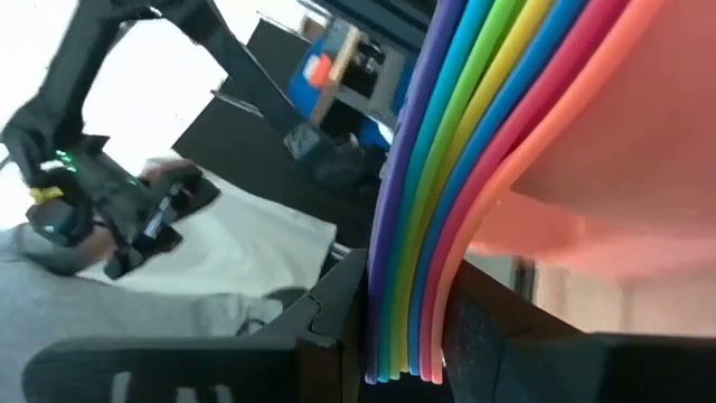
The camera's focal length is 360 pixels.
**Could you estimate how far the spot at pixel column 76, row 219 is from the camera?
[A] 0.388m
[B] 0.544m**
B

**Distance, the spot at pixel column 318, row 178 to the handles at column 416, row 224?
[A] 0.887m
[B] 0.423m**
B

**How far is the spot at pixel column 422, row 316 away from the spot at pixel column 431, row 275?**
0.011m.

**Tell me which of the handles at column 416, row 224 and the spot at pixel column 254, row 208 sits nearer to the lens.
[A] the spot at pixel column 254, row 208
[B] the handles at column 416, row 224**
B

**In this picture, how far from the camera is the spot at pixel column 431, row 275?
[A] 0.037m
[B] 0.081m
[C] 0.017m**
B

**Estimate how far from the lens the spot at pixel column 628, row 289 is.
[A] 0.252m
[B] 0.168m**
B

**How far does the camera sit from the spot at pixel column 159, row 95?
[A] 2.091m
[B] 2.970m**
B

